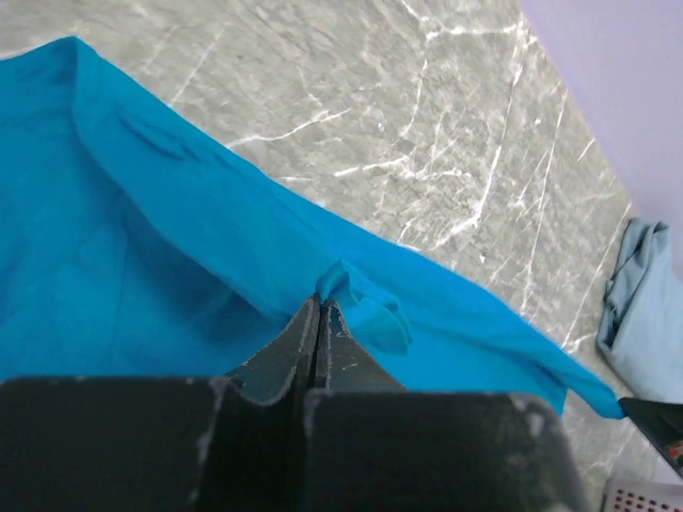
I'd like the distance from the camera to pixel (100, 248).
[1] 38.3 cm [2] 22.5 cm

2

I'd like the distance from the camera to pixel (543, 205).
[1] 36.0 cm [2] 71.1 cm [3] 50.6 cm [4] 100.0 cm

3

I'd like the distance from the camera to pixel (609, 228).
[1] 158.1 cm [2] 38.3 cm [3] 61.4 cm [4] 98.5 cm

3

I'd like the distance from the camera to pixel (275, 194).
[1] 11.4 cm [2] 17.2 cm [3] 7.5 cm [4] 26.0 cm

4

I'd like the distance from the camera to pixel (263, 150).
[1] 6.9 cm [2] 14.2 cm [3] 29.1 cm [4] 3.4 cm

3

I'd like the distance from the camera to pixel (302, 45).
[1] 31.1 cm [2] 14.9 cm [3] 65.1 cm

1

